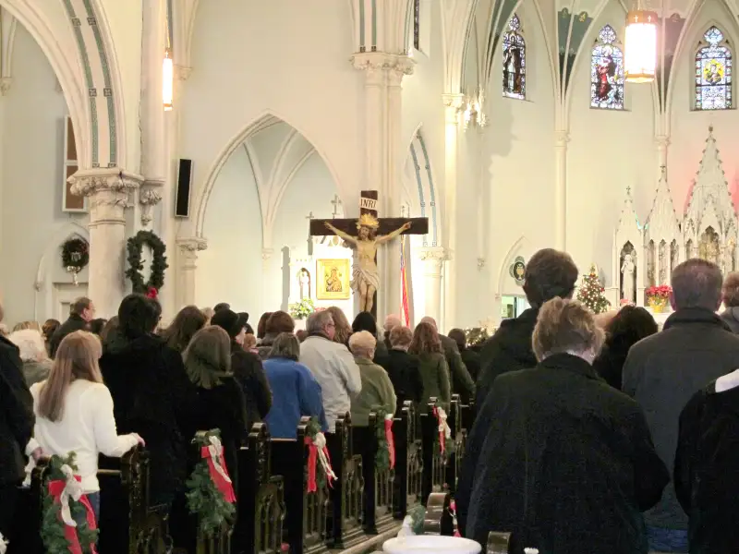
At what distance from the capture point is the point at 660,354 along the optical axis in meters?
5.34

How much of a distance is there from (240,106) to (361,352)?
1294cm

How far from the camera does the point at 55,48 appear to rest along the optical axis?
16156 millimetres

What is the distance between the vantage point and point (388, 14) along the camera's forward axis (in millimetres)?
21250

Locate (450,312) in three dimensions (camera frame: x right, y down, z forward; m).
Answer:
(1.73, 0.76, 26.80)

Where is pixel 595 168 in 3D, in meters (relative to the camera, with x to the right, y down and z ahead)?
(5.49, -2.64, 30.41)

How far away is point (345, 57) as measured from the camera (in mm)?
21766

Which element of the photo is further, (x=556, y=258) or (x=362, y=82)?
(x=362, y=82)

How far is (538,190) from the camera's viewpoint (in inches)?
1182

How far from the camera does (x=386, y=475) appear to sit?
10.3 meters

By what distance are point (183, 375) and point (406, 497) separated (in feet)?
14.3

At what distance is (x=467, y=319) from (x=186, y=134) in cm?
872

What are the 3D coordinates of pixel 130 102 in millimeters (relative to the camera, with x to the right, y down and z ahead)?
(-3147, -2295, 16500)

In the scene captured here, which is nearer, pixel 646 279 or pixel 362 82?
pixel 362 82

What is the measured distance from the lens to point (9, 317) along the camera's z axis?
20.9 metres

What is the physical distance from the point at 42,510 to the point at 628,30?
9906 mm

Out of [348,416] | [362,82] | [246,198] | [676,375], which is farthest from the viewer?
[246,198]

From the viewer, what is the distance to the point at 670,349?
17.5 feet

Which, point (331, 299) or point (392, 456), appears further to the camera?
point (331, 299)

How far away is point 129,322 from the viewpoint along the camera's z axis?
6953 mm

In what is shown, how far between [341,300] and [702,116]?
10.4m

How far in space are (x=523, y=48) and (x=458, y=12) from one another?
4.24 metres

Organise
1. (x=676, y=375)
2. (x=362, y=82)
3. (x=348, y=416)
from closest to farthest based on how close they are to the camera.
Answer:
(x=676, y=375) < (x=348, y=416) < (x=362, y=82)
